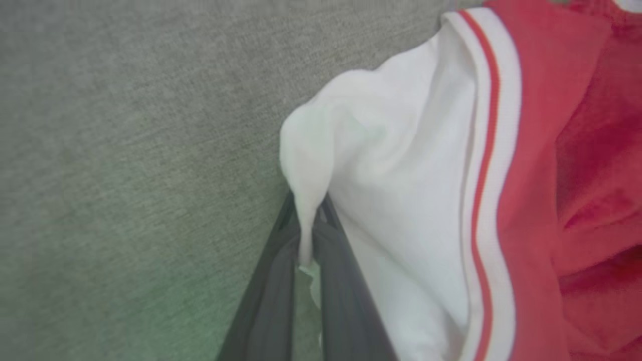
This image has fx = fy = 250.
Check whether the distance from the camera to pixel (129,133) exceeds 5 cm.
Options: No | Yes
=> Yes
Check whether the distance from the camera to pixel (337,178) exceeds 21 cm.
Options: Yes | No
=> No
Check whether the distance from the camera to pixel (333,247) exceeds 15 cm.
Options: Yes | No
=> No
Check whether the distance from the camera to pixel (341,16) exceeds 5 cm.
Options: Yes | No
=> Yes
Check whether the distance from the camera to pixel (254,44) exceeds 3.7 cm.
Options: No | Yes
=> Yes
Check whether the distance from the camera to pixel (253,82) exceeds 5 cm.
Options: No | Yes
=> Yes
